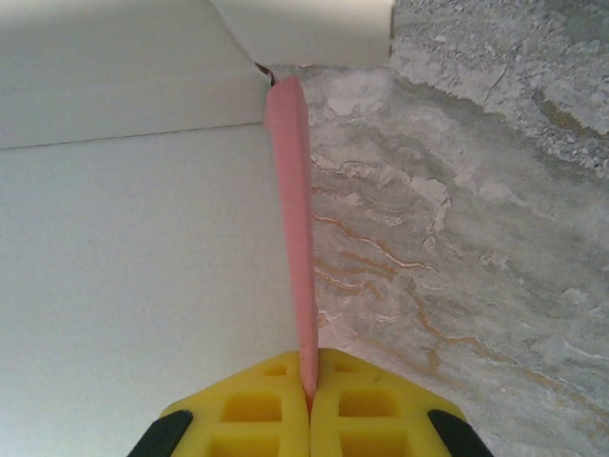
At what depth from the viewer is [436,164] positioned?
120mm

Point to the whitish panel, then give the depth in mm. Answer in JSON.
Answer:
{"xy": [133, 267], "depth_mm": 104}

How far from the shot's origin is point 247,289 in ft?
0.328

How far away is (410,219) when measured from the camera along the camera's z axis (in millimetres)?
126

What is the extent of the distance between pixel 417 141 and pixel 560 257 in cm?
5.4

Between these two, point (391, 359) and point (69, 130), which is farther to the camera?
point (391, 359)

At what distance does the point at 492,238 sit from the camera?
114mm

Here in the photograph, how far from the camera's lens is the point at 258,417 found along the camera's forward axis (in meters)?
0.074

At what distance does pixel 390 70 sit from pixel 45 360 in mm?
143

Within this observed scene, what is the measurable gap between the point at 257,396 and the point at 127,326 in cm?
5.3

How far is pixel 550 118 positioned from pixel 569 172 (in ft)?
0.052

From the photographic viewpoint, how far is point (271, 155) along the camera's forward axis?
0.312 ft

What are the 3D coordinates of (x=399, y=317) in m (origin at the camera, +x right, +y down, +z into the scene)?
(0.033, 0.032, 0.133)

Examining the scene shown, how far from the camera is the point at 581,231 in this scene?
10.2 centimetres

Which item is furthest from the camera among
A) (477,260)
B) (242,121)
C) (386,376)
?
(477,260)

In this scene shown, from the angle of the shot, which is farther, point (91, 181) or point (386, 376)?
point (91, 181)

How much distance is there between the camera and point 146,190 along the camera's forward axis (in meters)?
0.102

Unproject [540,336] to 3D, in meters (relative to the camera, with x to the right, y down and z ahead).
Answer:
(0.070, 0.032, 0.110)
